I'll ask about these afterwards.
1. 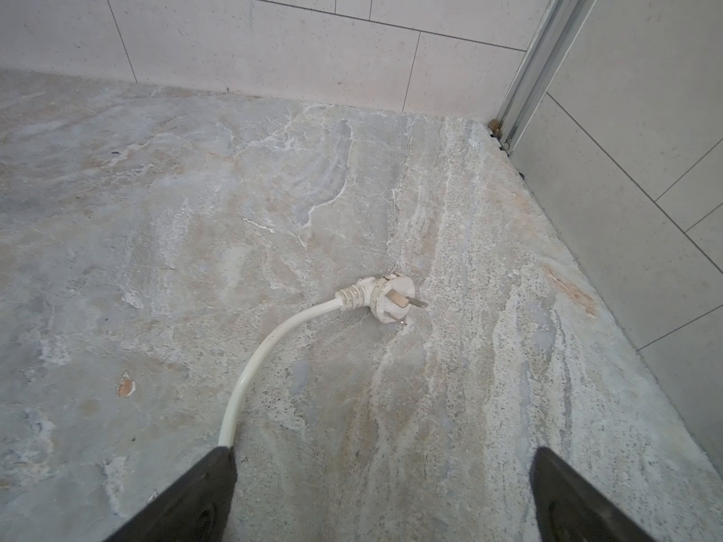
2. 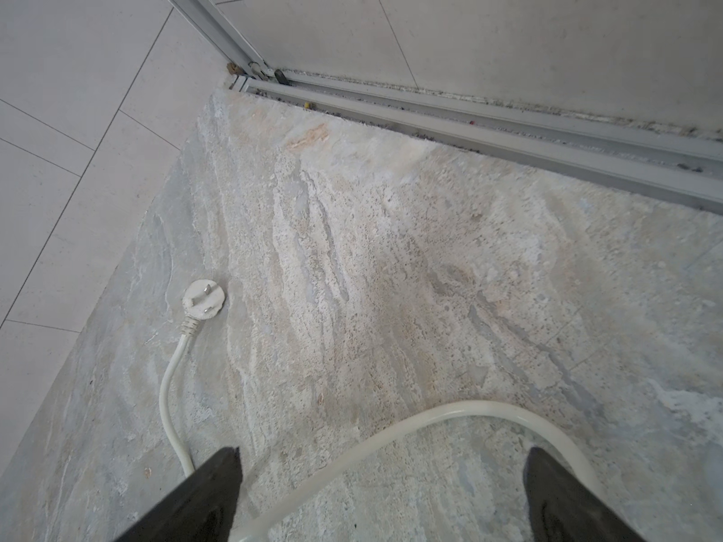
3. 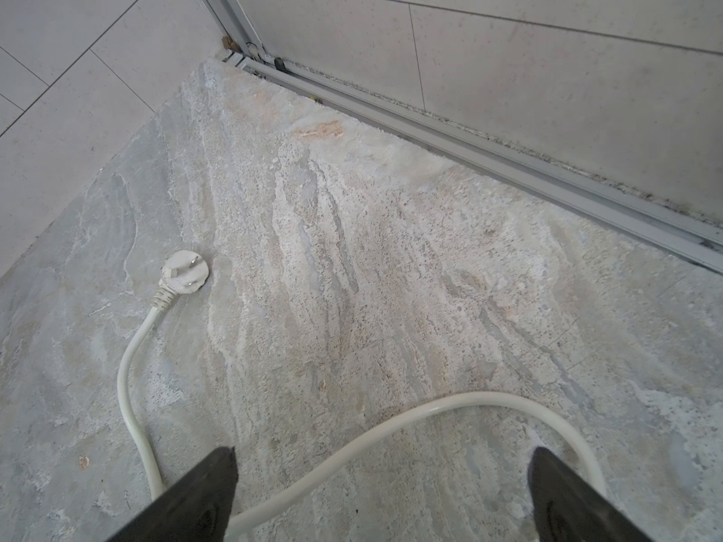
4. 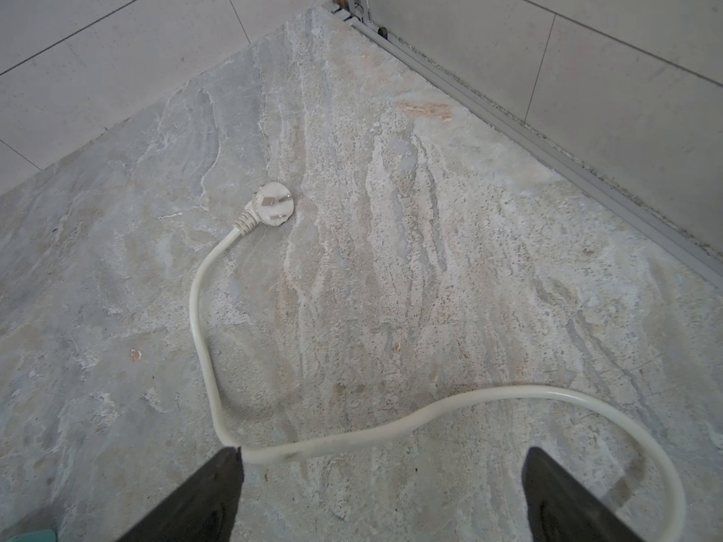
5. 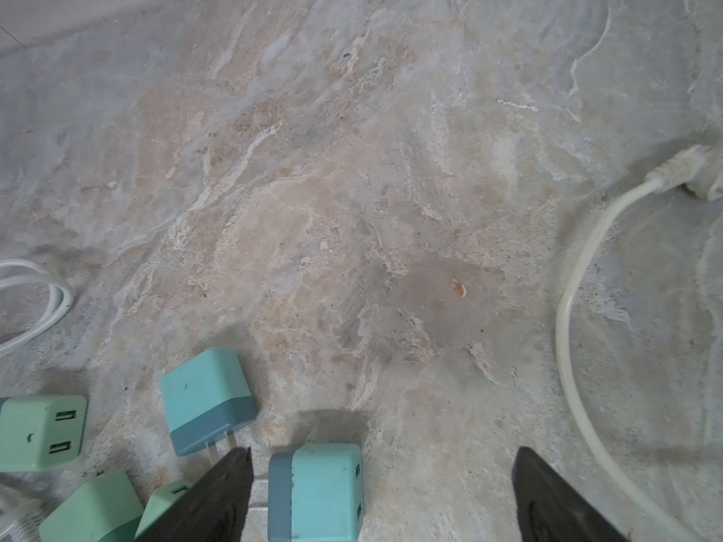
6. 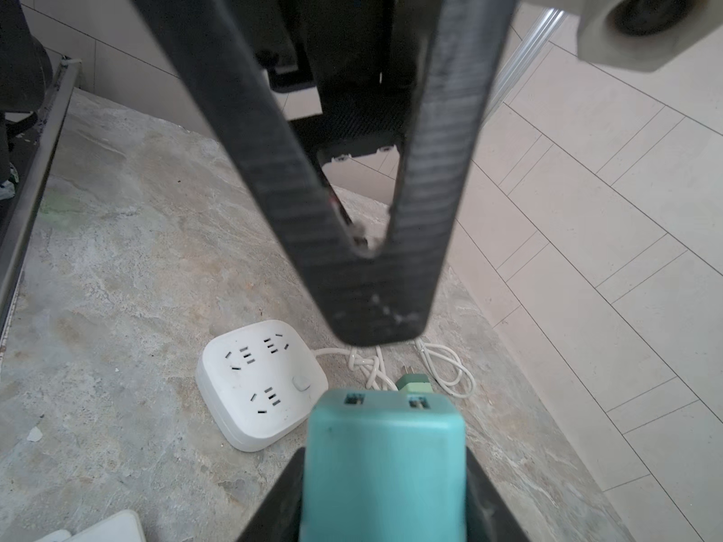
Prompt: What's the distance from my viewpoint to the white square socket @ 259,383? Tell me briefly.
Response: 0.263 m.

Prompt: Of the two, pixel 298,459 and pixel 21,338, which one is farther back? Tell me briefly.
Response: Pixel 21,338 lies farther out.

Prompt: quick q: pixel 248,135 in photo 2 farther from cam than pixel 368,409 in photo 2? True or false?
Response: true

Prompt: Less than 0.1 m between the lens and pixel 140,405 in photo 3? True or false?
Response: false

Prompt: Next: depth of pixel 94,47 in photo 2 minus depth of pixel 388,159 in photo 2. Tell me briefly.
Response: By about 0.168 m.

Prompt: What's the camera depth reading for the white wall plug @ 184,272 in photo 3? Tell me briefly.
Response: About 0.252 m.

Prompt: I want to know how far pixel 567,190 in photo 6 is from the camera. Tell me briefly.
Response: The camera is 0.618 m from pixel 567,190 in photo 6.

